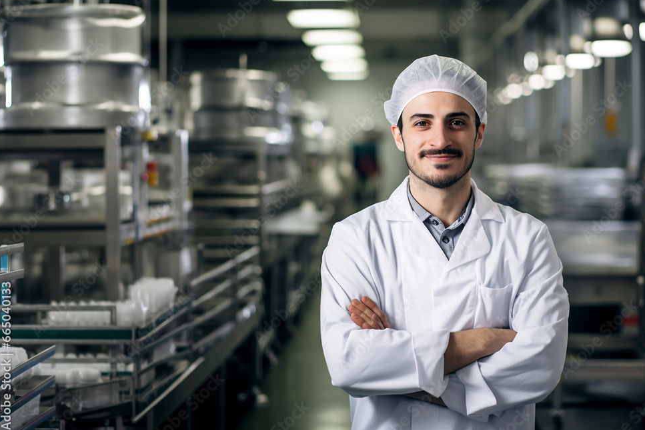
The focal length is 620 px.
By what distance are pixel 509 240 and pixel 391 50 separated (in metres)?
11.4

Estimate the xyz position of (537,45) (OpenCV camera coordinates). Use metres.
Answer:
(2.41, -1.91, 6.99)

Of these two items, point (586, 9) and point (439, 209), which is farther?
point (586, 9)

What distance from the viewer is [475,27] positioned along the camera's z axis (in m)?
8.39

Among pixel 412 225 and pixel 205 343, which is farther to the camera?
pixel 205 343

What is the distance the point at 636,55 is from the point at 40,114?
15.2ft

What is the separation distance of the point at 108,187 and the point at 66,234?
231mm

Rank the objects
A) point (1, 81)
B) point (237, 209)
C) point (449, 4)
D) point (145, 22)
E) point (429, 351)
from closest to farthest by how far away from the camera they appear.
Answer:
point (429, 351) → point (145, 22) → point (1, 81) → point (237, 209) → point (449, 4)

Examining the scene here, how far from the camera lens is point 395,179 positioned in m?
14.4

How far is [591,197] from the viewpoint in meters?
4.91

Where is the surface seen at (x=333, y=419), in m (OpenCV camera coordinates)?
(0.06, 1.10, 3.35)

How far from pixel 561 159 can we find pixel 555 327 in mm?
5265

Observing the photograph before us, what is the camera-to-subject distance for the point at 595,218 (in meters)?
4.91

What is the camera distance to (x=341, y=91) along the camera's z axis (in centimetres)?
1393

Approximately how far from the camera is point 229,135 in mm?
4282

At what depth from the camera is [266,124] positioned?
4.57m

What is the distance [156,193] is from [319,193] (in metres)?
5.76

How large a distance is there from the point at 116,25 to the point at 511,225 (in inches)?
57.3

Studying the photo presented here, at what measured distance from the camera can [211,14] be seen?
9277mm

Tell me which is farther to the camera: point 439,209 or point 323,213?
point 323,213

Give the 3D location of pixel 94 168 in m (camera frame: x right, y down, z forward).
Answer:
(-1.45, -0.30, 3.96)

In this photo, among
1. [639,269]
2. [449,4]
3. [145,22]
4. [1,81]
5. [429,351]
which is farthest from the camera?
[449,4]

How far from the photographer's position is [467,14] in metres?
8.29
